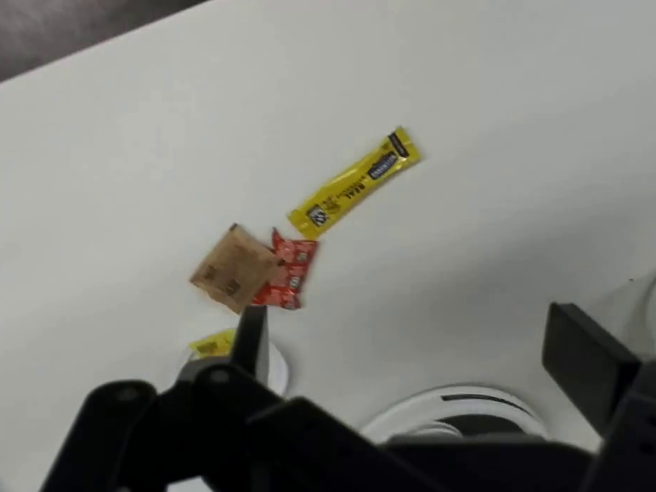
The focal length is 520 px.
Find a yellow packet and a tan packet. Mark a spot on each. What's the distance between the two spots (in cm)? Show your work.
Yellow packet: pixel (395, 156), depth ~ 38.5 cm
Tan packet: pixel (241, 265), depth ~ 40.1 cm
Gap in the image plane ~ 14.2 cm
Depth gap = 40.1 - 38.5 = 1.6 cm
Straight-line distance = sqrt(gap in the image plane**2 + depth gap**2) = sqrt(14.2**2 + 1.6**2) = 14.3 cm
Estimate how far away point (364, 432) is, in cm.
48.4
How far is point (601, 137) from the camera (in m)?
0.41
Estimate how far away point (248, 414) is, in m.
0.10
